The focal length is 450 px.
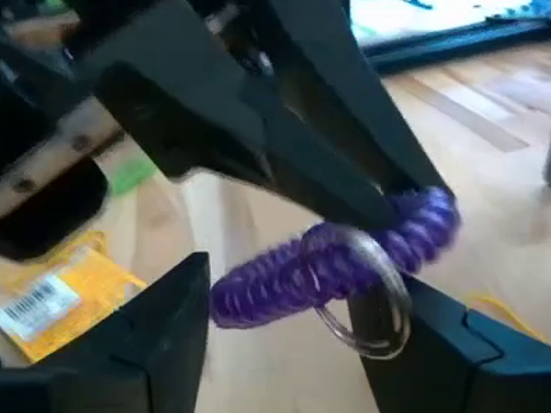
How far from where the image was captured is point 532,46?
0.532 meters

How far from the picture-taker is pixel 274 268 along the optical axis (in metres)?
0.097

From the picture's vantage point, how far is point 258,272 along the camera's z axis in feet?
0.326

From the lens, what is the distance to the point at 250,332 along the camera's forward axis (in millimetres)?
238

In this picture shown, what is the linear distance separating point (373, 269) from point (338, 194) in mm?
18

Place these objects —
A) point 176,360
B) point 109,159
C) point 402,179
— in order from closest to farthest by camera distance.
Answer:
point 176,360 → point 402,179 → point 109,159

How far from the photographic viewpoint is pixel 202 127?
106 mm

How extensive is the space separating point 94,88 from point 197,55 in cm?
2.6

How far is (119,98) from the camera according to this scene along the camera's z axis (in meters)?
0.107

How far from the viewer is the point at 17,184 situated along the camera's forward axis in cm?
11.7

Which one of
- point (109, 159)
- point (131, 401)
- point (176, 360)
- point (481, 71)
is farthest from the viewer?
point (481, 71)

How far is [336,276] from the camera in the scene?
9.0 centimetres

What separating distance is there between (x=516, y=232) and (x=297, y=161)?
0.223 metres

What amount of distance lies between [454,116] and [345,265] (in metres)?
0.365

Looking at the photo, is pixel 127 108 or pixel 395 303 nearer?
pixel 395 303

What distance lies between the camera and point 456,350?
66mm

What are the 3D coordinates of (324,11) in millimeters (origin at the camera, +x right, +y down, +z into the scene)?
(11, -46, 108)

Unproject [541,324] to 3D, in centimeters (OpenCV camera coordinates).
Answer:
(12.5, 5.5, 22.3)

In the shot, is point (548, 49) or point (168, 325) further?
point (548, 49)

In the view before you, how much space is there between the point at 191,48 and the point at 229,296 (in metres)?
0.058

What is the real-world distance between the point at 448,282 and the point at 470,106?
0.234 meters

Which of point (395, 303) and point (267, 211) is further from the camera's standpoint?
point (267, 211)

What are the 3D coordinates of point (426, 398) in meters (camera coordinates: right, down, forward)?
(0.024, 0.031, 0.074)
